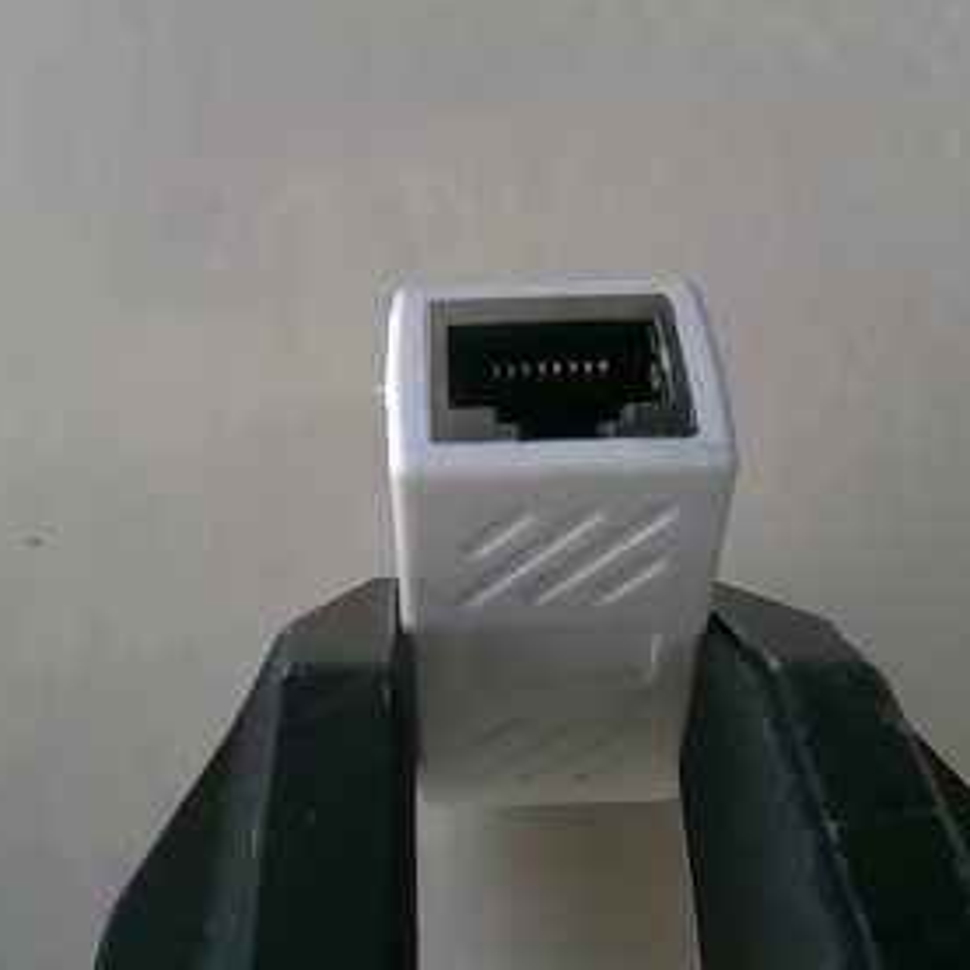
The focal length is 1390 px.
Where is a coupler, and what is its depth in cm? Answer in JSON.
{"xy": [555, 463], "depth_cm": 8.2}
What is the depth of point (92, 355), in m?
0.12
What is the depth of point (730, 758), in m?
0.09
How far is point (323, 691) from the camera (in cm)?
8.0
